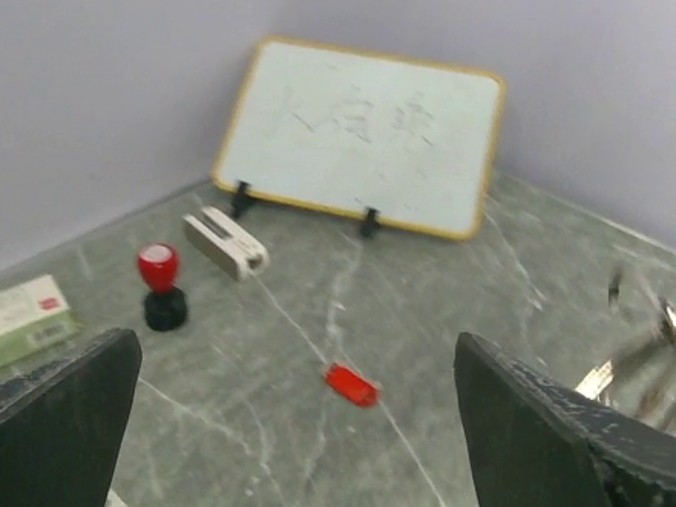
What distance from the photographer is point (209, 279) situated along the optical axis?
59.4cm

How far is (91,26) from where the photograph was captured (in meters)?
0.567

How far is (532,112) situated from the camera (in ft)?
2.614

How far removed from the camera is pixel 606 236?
694 mm

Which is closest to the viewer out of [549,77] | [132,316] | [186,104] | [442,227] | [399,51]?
[132,316]

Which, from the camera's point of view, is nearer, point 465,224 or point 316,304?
point 316,304

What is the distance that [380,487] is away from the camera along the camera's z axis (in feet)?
1.401

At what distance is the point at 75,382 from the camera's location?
119mm

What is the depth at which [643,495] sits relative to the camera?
0.069 meters

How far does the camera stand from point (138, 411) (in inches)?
18.30

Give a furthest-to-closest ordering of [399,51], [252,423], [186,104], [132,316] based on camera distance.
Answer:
1. [399,51]
2. [186,104]
3. [132,316]
4. [252,423]

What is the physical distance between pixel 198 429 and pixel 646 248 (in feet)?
1.730

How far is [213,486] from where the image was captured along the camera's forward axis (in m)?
0.418

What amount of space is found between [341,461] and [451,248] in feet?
0.969

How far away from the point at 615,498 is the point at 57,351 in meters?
0.519

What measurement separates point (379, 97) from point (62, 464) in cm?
64.1

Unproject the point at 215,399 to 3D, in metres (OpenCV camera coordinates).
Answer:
(-0.099, 0.118, 0.480)

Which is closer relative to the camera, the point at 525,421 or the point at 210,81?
the point at 525,421

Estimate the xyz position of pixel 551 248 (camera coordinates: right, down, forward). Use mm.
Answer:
(235, -5, 669)

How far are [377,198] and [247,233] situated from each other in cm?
14.7

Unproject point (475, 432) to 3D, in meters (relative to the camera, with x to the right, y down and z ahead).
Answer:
(0.032, 0.042, 0.139)

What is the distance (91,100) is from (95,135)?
39 mm
